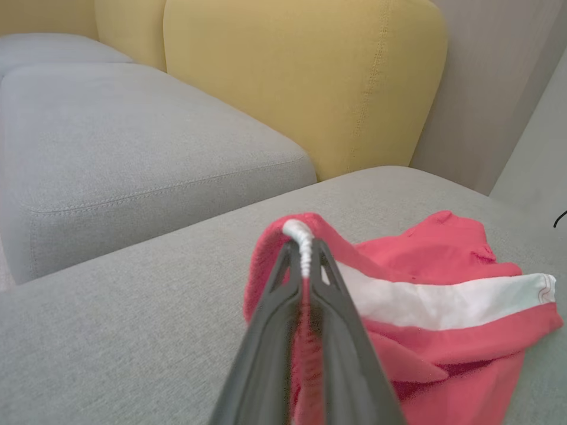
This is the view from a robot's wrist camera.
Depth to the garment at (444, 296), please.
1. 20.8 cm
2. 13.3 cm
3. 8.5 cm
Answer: 1
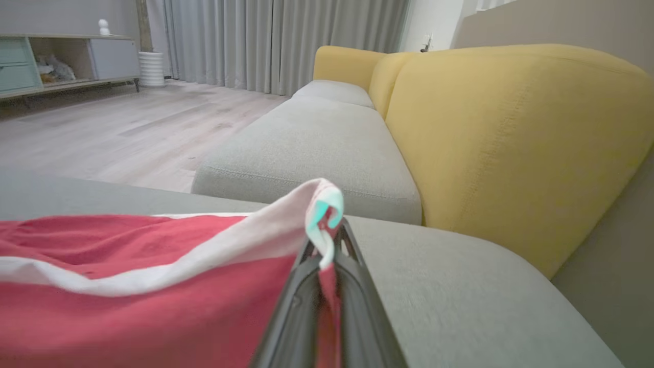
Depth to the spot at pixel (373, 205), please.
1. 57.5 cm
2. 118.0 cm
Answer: 1
